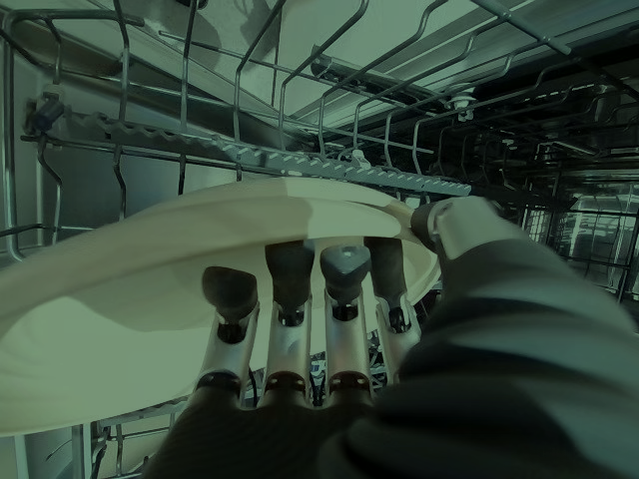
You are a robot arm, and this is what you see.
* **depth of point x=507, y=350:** 5.1 centimetres
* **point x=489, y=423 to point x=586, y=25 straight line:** 26.6 centimetres
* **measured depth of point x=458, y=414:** 4.9 centimetres
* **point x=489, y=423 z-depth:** 4.7 centimetres
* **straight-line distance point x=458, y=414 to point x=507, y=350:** 1.3 centimetres
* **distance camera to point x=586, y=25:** 19.5 centimetres
